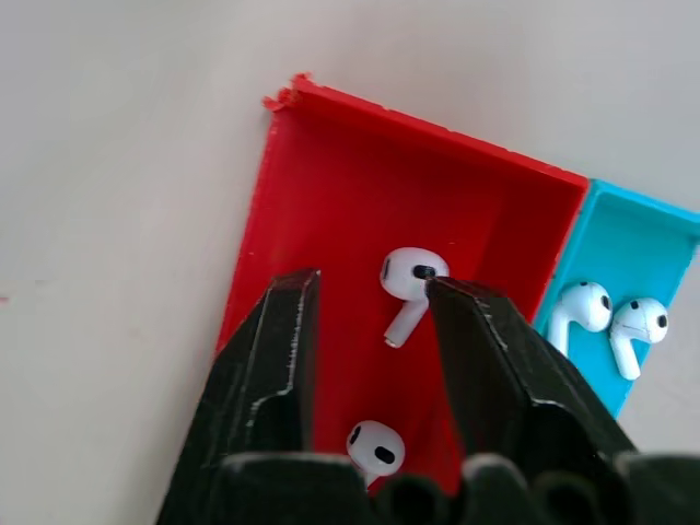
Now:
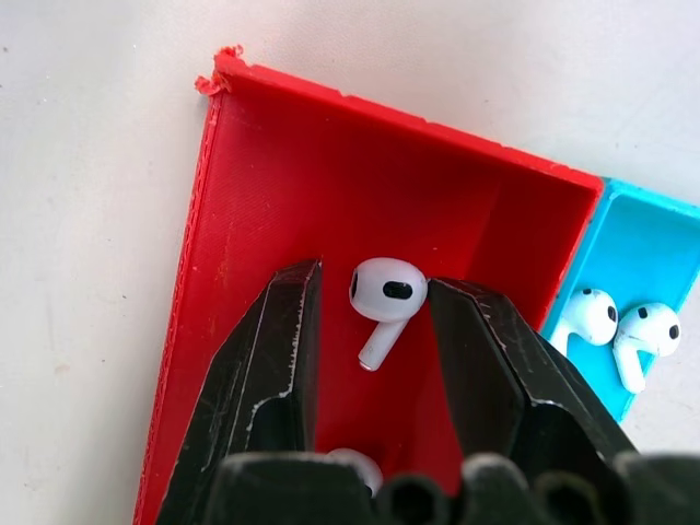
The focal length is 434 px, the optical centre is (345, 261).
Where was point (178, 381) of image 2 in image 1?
hidden
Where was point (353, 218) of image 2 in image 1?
[385, 214]
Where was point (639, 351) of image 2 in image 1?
[633, 340]
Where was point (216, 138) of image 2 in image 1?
[276, 145]
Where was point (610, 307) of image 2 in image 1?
[604, 297]
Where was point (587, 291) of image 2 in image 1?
[584, 283]
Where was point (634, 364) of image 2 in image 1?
[630, 353]
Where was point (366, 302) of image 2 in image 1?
[396, 283]
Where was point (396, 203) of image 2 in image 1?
[421, 203]
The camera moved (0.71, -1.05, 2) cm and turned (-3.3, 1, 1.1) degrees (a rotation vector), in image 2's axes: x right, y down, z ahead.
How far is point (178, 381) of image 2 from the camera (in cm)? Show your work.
Same point in image 1: hidden, so can't triangulate
Depth ~ 11.2 cm
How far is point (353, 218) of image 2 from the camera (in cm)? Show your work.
Same point in image 1: (385, 214)
Lens distortion: small
Corrected for the turn = (385, 214) rotated by (3.3, -1, -1.1) degrees = (377, 188)
Shift in y = 188 - 218 = -30 px
Pixels from centre = 188 - 261 = -73 px
Depth = (focal length * move down - pixels from centre * move ahead) / shift = (434 * (-1.05) - (-73) * 2) / (-30) = (-455.7 - (-146)) / (-30) = -309.7 / (-30) = 10.3 cm
